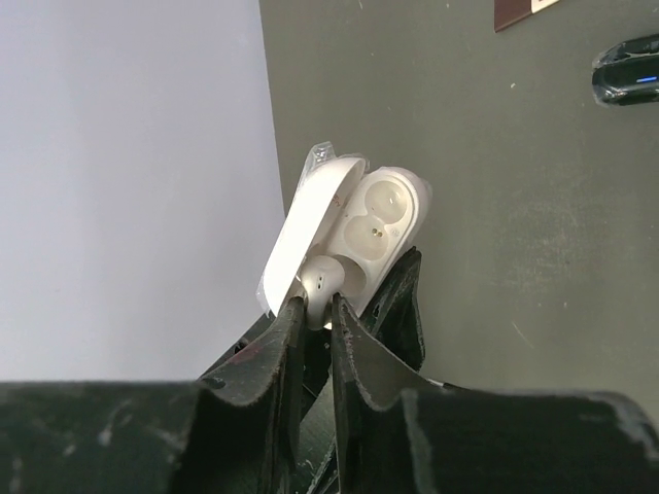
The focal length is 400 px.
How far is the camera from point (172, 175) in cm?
61.0

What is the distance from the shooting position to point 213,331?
2.140 ft

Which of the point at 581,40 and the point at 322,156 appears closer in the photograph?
the point at 322,156

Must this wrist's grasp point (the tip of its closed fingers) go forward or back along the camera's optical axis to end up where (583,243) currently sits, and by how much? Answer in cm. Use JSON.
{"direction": "forward", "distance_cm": 15.7}

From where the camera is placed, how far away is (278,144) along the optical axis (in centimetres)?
65.2

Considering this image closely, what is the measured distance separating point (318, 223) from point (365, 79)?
40.1 cm

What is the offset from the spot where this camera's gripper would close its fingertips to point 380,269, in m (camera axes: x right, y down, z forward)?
(0.021, -0.014, -0.011)

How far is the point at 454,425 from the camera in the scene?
33mm

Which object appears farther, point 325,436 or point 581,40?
point 581,40

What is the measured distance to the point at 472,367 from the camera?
0.41m

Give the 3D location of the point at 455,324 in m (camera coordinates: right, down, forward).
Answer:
(0.130, 0.077, 0.416)

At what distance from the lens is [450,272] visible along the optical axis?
1.353 ft

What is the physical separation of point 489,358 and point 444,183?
177 mm

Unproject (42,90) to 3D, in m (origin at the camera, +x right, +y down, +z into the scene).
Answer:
(-0.370, -0.207, 0.515)

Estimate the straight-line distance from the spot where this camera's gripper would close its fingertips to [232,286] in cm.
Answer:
54.5

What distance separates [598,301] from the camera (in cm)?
30.3

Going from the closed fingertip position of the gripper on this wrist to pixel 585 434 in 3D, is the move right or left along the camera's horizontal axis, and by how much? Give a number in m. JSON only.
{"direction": "right", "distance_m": 0.024}

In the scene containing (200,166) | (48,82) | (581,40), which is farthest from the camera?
(200,166)

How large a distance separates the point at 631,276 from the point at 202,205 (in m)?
0.55

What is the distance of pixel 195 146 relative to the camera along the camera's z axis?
0.63m

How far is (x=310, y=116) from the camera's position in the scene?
570 mm

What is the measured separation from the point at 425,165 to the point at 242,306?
0.40 m

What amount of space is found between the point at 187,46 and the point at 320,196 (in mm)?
620

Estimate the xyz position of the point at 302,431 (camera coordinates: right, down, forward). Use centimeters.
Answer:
(-1.1, 7.5, 16.6)

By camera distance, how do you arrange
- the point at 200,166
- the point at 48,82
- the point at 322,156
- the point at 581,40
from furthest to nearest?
the point at 200,166 > the point at 48,82 > the point at 581,40 > the point at 322,156

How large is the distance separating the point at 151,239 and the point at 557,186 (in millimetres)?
525
